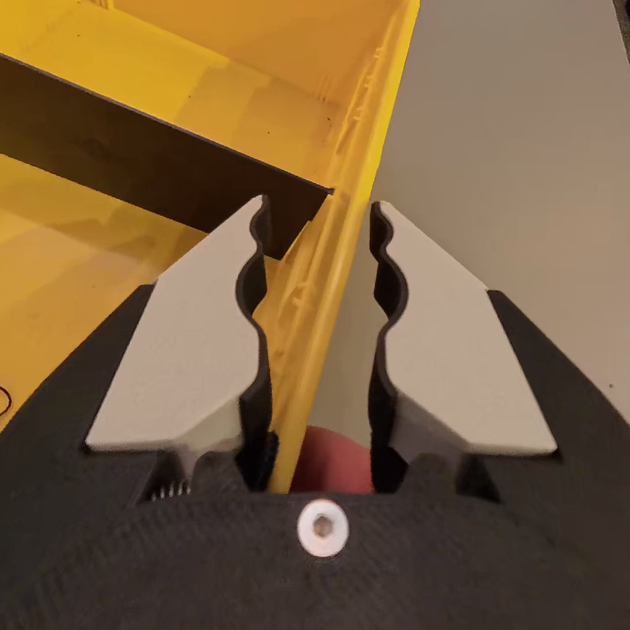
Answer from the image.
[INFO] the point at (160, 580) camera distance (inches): 2.0
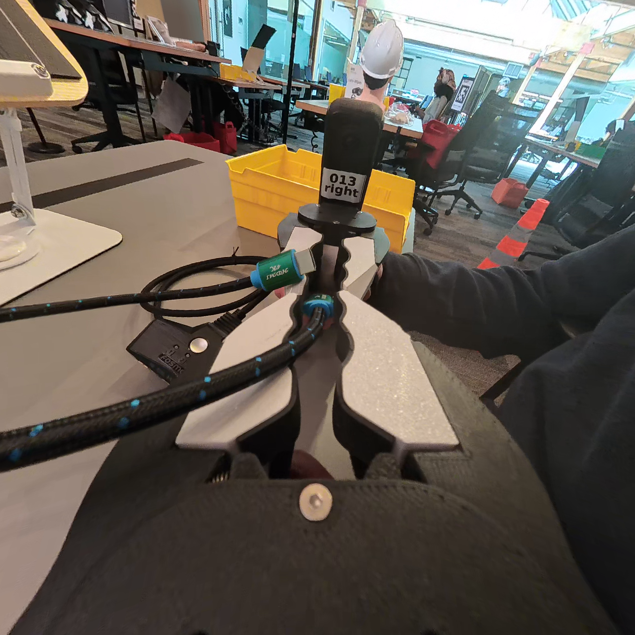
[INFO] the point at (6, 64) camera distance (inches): 9.5
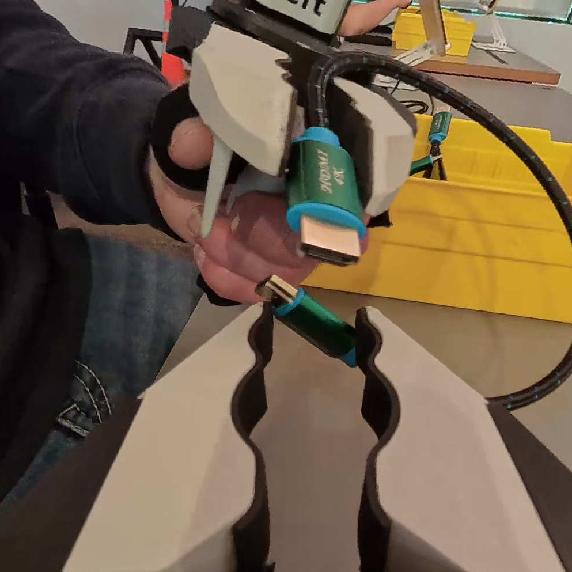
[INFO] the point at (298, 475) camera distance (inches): 8.9
